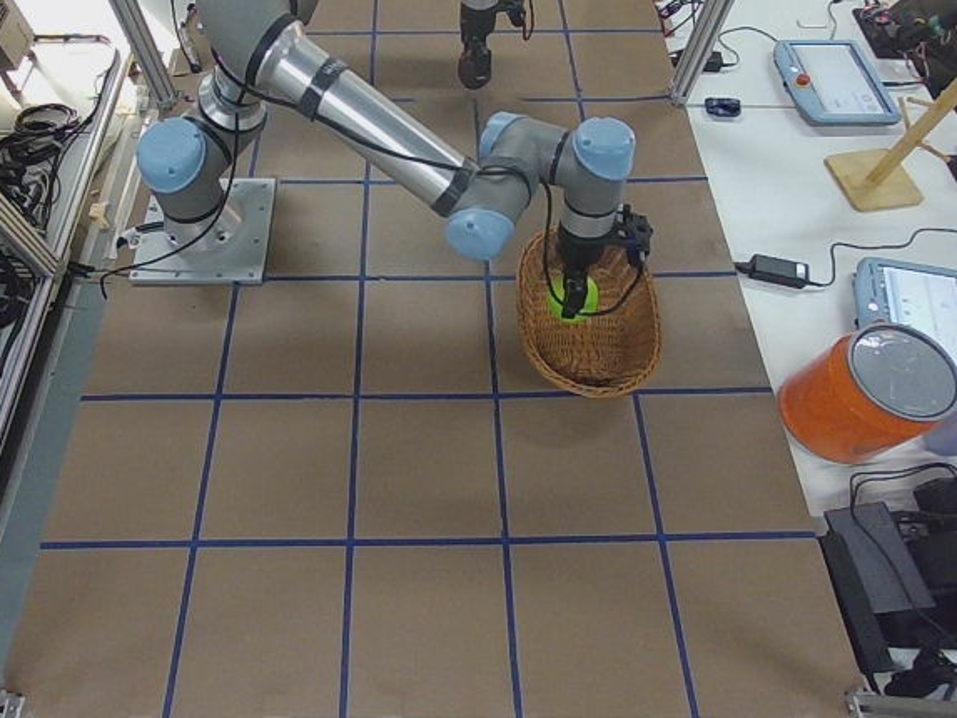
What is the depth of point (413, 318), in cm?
114.3
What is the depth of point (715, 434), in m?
1.025
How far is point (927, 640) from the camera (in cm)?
88.6
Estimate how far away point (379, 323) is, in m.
1.136
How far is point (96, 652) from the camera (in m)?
0.872
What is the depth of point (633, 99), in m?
1.417
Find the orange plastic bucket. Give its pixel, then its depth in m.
(869, 391), 0.920 m
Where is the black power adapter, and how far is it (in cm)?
(767, 269), 125.4 cm
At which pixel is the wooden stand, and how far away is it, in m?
(872, 181), 1.371 m
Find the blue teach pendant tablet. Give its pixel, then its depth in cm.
(830, 84), 152.0 cm
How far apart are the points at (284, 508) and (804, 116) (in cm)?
145.4
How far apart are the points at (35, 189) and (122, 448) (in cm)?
151.9
